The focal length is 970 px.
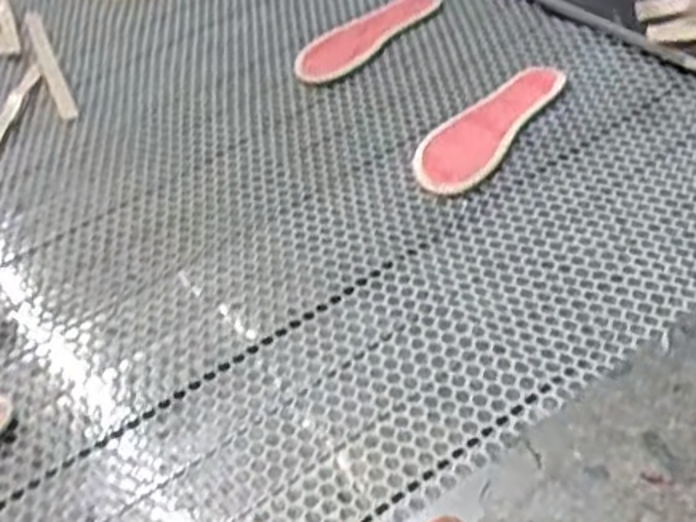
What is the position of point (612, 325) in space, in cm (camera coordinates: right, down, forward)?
(21.4, 5.2, 78.2)

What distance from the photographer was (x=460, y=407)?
0.745 metres

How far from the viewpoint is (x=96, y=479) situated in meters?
0.751

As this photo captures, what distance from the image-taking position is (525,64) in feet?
3.458

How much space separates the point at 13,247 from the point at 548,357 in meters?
0.527

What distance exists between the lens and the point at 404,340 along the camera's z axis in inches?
31.48

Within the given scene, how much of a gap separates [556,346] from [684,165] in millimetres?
261

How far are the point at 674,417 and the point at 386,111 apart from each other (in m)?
0.482

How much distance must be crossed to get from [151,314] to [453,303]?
268 millimetres

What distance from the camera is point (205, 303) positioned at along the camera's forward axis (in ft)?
2.825

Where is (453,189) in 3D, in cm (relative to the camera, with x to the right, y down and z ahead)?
(10.1, -6.8, 92.4)

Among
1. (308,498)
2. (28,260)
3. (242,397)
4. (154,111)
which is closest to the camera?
(308,498)

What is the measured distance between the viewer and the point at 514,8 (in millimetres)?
1134

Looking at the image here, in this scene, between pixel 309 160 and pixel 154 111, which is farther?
pixel 154 111

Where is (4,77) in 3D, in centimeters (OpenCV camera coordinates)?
(-41.4, -22.1, 116.7)

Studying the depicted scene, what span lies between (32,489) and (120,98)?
516 mm

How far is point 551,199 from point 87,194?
1.531 feet

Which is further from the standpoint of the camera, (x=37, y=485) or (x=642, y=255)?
(x=642, y=255)

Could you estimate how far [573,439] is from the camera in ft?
2.192

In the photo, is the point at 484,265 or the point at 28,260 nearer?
the point at 484,265

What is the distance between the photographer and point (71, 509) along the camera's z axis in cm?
73.3

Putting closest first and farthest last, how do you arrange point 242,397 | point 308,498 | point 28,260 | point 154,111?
point 308,498 < point 242,397 < point 28,260 < point 154,111

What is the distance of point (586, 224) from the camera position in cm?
87.1
